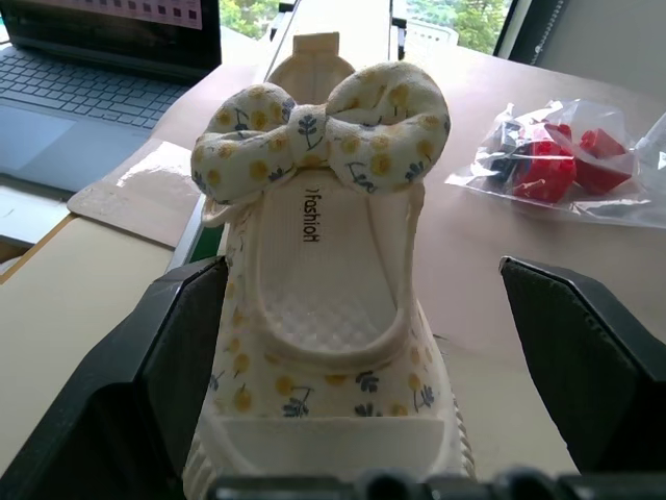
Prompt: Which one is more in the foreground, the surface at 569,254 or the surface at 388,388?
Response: The surface at 388,388.

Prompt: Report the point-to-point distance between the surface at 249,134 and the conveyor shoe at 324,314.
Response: 57 mm.

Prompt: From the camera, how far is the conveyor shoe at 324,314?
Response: 119 mm.

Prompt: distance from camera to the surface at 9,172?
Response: 338 mm.

